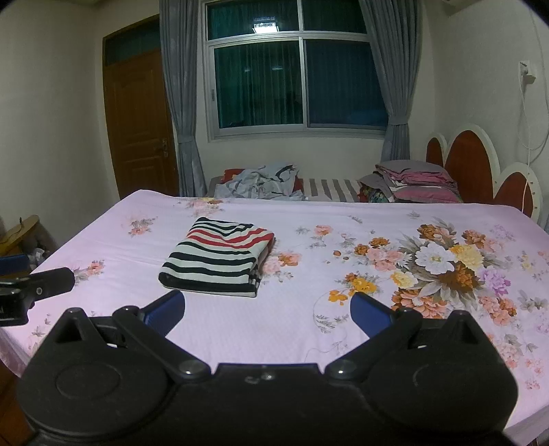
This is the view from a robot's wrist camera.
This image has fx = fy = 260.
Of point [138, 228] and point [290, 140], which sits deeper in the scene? The farther one is point [290, 140].
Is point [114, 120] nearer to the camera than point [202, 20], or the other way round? Going with point [202, 20].
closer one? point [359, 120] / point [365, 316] Point [365, 316], it seems.
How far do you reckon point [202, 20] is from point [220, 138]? Best guess: 1.2 m.
